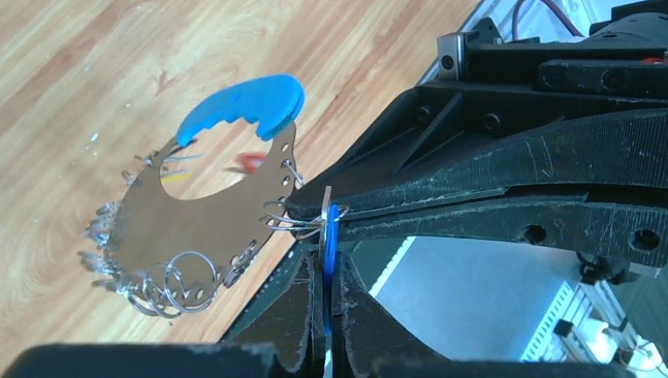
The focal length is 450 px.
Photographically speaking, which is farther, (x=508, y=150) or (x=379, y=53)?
(x=379, y=53)

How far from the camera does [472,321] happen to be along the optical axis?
0.646 meters

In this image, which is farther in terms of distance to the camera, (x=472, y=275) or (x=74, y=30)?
(x=472, y=275)

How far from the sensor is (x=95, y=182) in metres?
0.373

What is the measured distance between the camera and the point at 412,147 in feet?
0.519

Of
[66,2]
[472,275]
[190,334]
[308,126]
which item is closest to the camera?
[66,2]

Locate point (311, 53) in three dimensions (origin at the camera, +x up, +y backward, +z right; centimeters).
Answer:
(14.1, -47.1, -2.4)

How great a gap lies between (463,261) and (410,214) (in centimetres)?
50.8

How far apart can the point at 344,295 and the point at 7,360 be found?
1.249 ft

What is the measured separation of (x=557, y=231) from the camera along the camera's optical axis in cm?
14.7

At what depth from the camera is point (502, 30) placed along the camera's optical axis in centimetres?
62.3

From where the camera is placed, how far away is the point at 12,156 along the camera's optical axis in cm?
34.0

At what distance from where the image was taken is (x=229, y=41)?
424 mm

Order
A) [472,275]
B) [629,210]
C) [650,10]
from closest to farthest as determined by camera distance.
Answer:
[629,210] < [650,10] < [472,275]

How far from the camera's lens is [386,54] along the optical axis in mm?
524

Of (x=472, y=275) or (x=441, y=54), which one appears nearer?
(x=441, y=54)

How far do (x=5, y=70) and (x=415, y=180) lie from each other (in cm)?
34.4

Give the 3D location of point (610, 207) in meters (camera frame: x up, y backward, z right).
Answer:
(-0.006, -0.136, 0.085)

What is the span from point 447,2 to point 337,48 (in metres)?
0.180

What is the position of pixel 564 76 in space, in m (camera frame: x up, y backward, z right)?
(0.036, -0.146, 0.075)

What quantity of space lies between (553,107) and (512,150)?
2.5cm

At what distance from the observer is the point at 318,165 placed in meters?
0.489

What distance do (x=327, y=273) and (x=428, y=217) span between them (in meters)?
0.046
